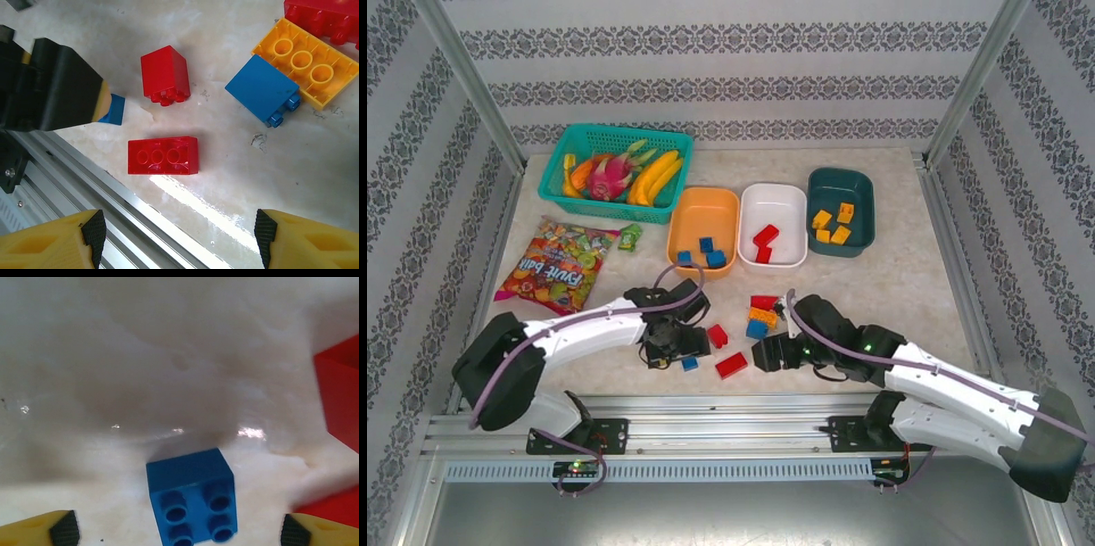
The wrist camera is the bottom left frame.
Q1. How much farther forward along the approach axis is the small blue square brick near (191, 500) than the fingertips?
A1. 0.8 cm.

Q2. How far to the side of the end effector does the small blue square brick near (191, 500) lie?
A2. Right: 0.4 cm.

